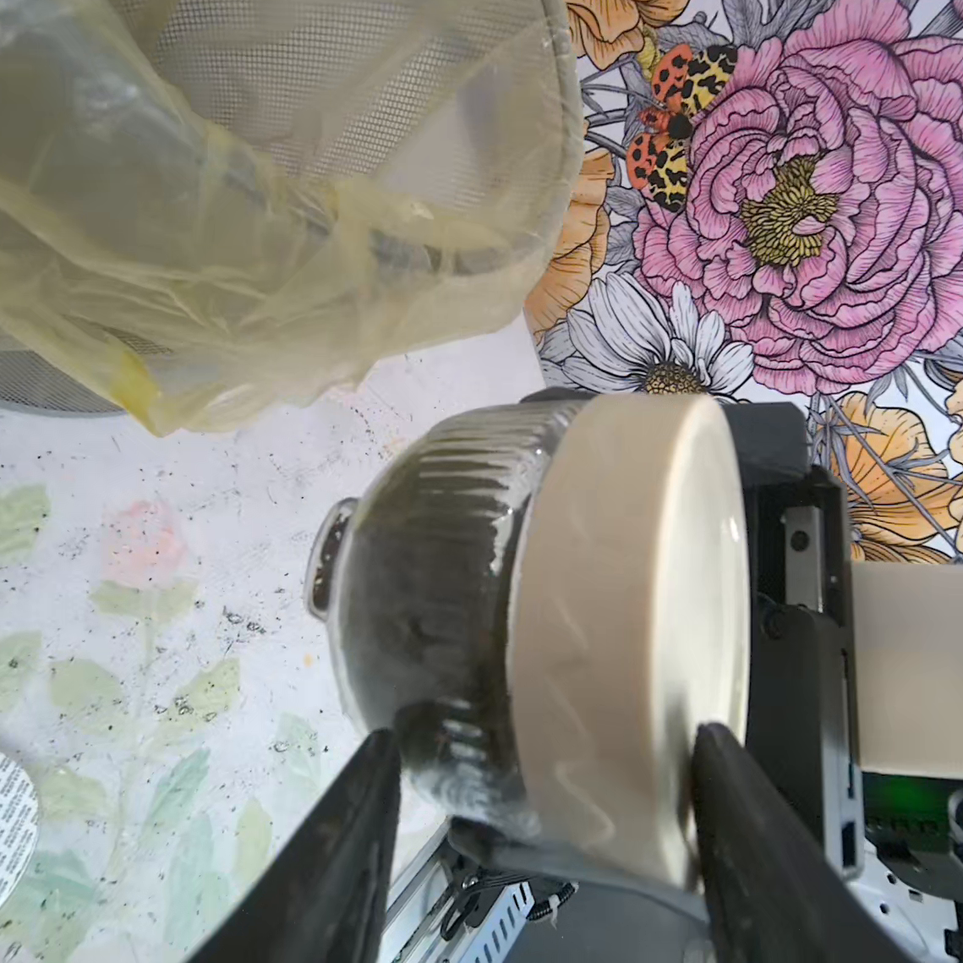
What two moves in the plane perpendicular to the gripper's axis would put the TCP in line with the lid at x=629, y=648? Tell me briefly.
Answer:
Correction is 11 mm right and 28 mm up.
